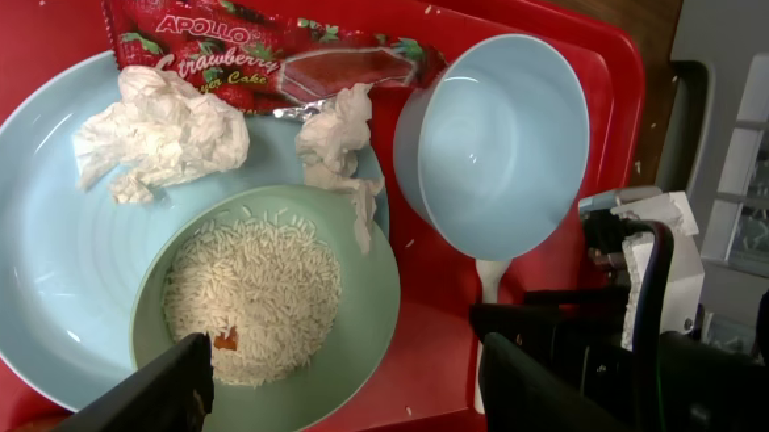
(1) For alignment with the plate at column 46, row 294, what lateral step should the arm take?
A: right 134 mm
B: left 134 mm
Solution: B
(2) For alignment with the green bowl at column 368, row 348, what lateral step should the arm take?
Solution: Right 11 mm.
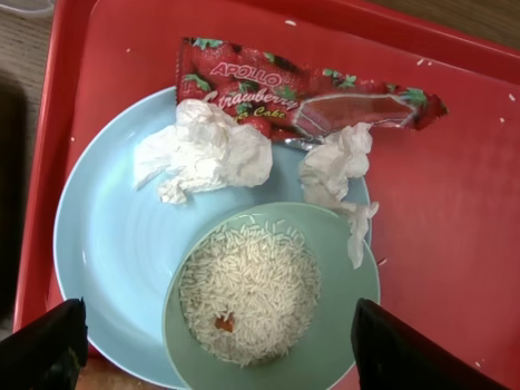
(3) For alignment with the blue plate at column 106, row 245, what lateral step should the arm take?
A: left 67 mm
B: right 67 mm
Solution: A
